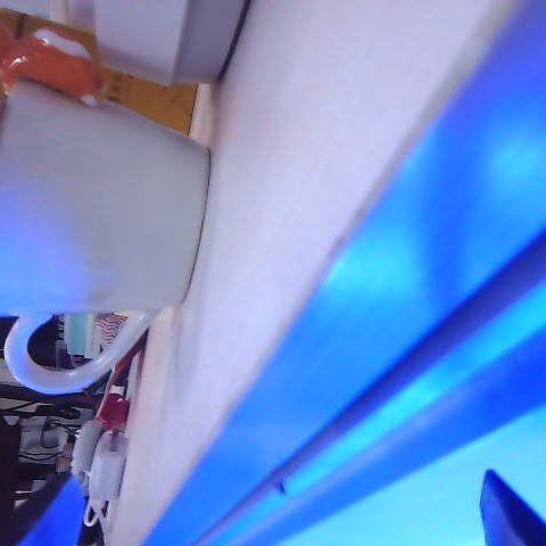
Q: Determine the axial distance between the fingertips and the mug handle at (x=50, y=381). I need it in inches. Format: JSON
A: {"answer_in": 4.4}
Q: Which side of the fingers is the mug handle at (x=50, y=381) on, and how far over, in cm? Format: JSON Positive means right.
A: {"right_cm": -11.9}
